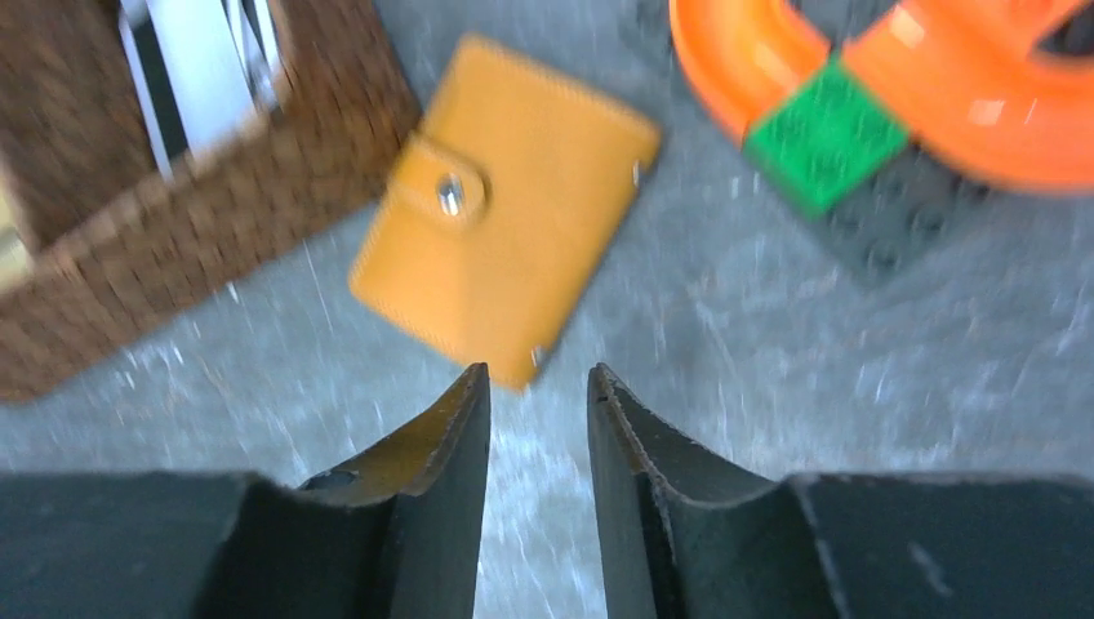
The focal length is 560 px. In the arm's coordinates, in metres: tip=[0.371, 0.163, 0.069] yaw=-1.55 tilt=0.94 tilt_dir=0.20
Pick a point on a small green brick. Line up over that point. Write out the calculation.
Small green brick: pixel (826, 141)
Spot straight below the gripper: (578, 361)
Error right in the image ≈ 0.078 m
Error up in the image ≈ 0.065 m
Image right, in the arm's axes = (cos(yaw), sin(yaw)) = (cos(-1.55), sin(-1.55)) = (0.021, -1.000)
Image up, in the arm's axes = (-sin(yaw), cos(yaw)) = (1.000, 0.021)
Move = error right · image right + error up · image up = 0.078 · (0.021, -1.000) + 0.065 · (1.000, 0.021) = (0.067, -0.077) m
Target = tip + move = (0.371, 0.163) + (0.067, -0.077) = (0.438, 0.086) m
Distance to move = √(0.067² + (-0.077)²) = 0.102 m
Lined up already (within 0.02 m)? 0.102 ≥ 0.02, so no
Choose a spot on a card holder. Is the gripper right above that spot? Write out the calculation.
Card holder: pixel (529, 154)
Spot straight below the gripper: (578, 361)
Error right in the image ≈ -0.013 m
Error up in the image ≈ 0.071 m
Image right, in the arm's axes = (cos(yaw), sin(yaw)) = (cos(-1.55), sin(-1.55)) = (0.021, -1.000)
Image up, in the arm's axes = (-sin(yaw), cos(yaw)) = (1.000, 0.021)
Move = error right · image right + error up · image up = -0.013 · (0.021, -1.000) + 0.071 · (1.000, 0.021) = (0.071, 0.014) m
Target = tip + move = (0.371, 0.163) + (0.071, 0.014) = (0.442, 0.177) m
Distance to move = √(0.071² + 0.014²) = 0.072 m
Lined up (within 0.02 m)? 0.072 ≥ 0.02, so no
